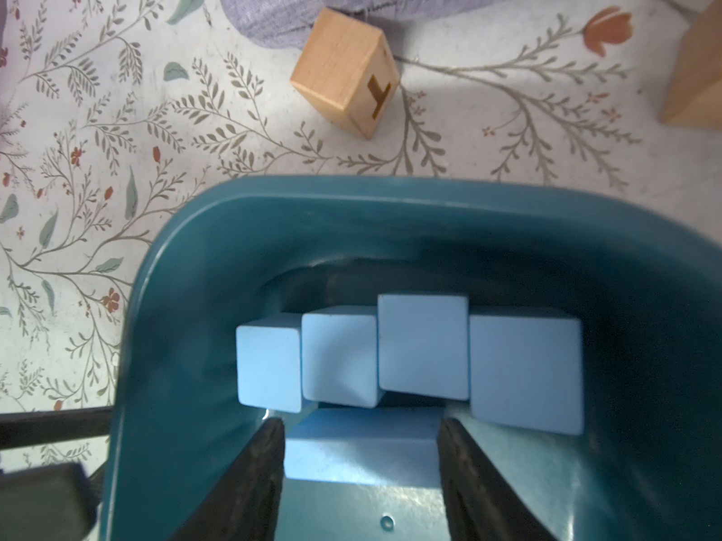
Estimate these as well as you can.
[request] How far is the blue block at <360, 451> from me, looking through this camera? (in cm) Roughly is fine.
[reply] 11
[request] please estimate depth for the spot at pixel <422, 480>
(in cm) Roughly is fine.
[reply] 10
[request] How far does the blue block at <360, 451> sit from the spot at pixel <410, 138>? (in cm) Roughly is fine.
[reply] 12
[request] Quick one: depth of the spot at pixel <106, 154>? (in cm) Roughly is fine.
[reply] 21
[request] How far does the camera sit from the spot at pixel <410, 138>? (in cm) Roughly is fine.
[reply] 13
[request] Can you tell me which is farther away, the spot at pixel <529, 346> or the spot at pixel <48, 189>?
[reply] spot at pixel <48, 189>
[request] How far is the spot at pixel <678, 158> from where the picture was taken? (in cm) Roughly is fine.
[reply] 10
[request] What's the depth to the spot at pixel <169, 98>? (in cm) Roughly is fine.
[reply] 19
